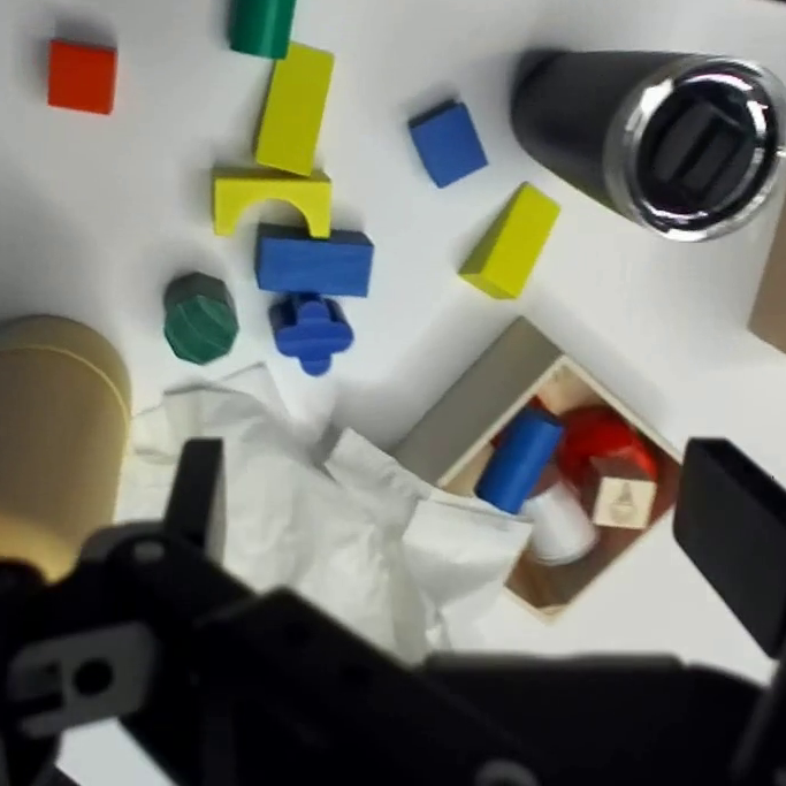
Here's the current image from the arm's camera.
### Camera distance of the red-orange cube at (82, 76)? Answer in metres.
0.408 m

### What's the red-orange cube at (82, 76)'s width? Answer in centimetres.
3.2 cm

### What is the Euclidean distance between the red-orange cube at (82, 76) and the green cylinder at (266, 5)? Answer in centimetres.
9.5 cm

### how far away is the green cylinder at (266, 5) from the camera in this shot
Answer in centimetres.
40.7 cm

